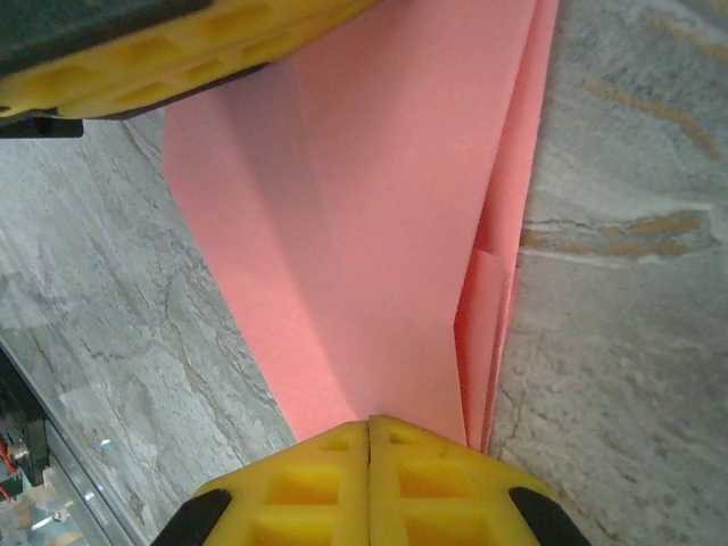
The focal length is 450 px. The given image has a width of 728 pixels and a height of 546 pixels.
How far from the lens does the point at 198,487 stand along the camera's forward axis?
0.523ft

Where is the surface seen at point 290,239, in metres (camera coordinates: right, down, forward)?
(-0.017, -0.008, 0.098)

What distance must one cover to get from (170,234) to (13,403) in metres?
0.265

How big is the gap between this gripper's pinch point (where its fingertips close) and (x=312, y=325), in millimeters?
28

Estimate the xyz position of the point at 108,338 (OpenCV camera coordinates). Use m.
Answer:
(-0.108, 0.027, 0.186)

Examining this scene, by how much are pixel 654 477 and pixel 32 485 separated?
397 mm

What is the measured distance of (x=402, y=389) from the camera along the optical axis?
0.286 ft

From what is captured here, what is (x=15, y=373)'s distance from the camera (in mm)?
309

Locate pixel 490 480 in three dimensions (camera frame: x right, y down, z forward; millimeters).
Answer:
(19, 31, 65)

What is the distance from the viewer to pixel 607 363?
0.209ft

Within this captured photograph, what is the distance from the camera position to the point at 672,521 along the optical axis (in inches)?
2.46

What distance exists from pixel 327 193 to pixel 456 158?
0.097ft

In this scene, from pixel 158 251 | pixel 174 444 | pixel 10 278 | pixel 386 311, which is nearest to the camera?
pixel 386 311

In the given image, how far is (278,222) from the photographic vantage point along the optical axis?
0.100 m

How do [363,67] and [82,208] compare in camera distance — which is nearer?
[363,67]

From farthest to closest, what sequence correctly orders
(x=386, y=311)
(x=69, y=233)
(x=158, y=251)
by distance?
(x=69, y=233) > (x=158, y=251) > (x=386, y=311)

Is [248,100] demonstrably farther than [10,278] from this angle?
No

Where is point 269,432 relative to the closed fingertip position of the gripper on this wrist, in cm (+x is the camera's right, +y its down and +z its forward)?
(-2.8, 0.9, 3.0)

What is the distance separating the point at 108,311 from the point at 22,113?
136 millimetres

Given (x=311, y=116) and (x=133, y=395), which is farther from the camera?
(x=133, y=395)

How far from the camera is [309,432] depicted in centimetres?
11.0

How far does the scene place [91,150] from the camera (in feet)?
0.520

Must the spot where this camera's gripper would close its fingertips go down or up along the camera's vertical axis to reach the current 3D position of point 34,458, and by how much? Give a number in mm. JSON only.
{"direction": "down", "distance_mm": 90}

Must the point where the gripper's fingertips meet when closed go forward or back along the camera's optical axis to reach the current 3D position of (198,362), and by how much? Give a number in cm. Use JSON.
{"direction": "forward", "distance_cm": 4.7}

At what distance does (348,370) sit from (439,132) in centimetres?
5.2

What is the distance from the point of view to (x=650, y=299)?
5.9cm

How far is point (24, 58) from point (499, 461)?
8.6 centimetres
